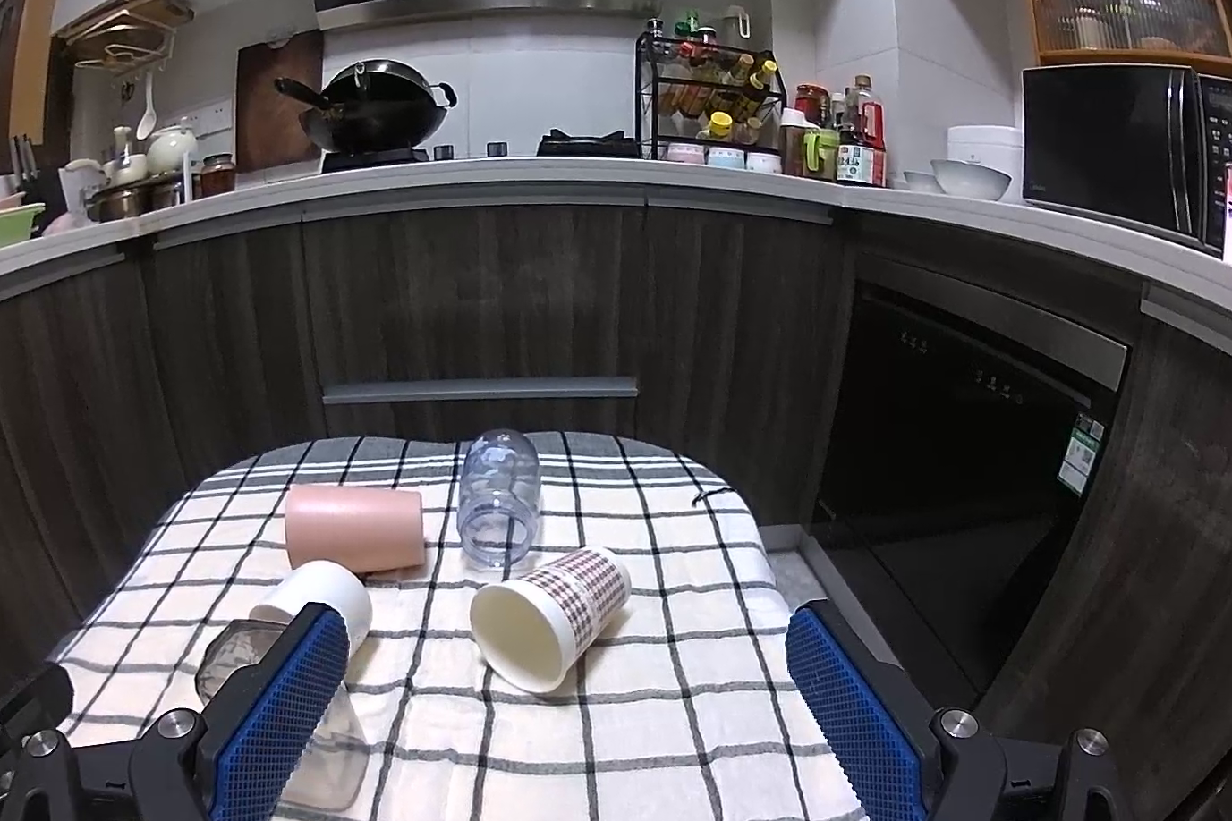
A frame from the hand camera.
(1) If something were placed exactly halfway between the paper cup at column 531, row 626 and the white cup at column 322, row 581, would it appear to the right of the paper cup at column 531, row 626?
Solution: No
(2) If the white cup at column 322, row 581 is dragged toward the paper cup at column 531, row 626, which side of the white cup at column 322, row 581 trails, right or left?
Solution: Left
